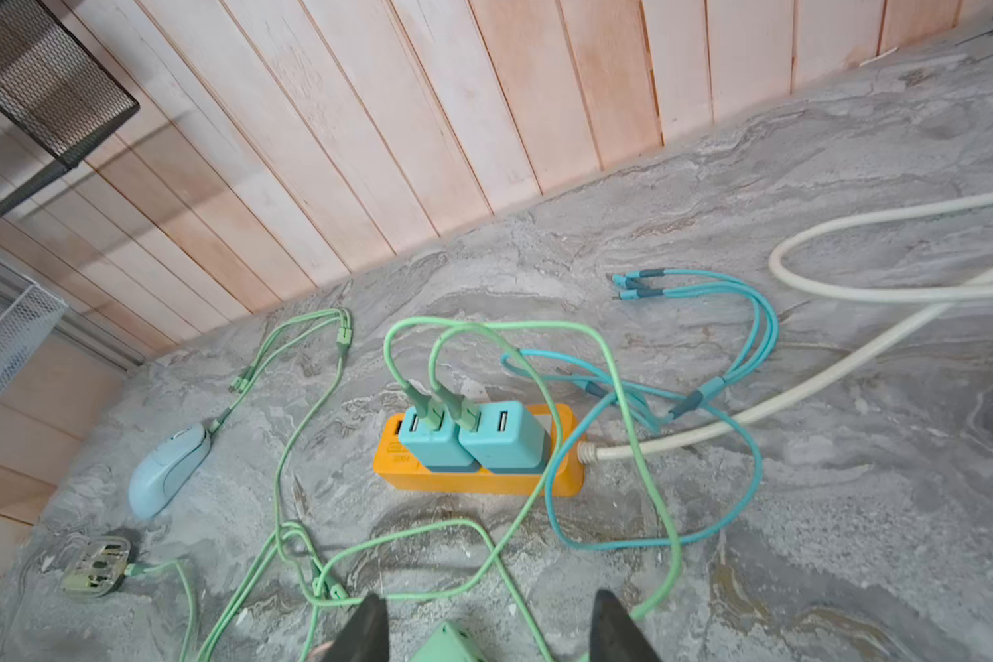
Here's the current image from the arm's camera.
How far should the end effector advance along its axis to be level with the teal adapter at pixel column 511, row 442 (cm)?
14.2
how much to nudge the hand left or right for the orange power strip at pixel column 395, row 464
(in cm) Positive means right.
-7.6
Which side of the fingers is the teal adapter at pixel column 511, row 442 on, and how far over (cm)? Use signs: + is right.
+0.9
Is the orange power strip at pixel column 395, row 464 beyond where the jaws end up after a 9.7 centimetres advance along their pointing direction? Yes or no?
Yes
